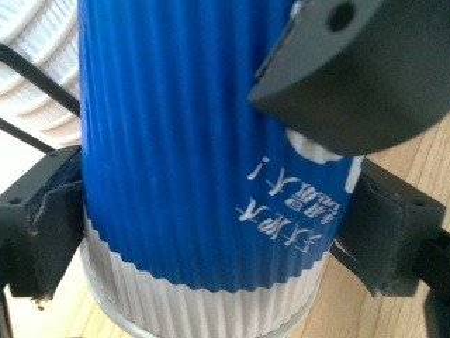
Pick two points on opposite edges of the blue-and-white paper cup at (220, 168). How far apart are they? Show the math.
True span ~ 6.5 cm
Endpoints: (83, 169), (358, 167)
Apparent span = sqrt((358 - 83)**2 + (169 - 167)**2) = 275 px
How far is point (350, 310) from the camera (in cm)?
12.4
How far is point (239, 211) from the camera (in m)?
0.06
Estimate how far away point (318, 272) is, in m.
0.08
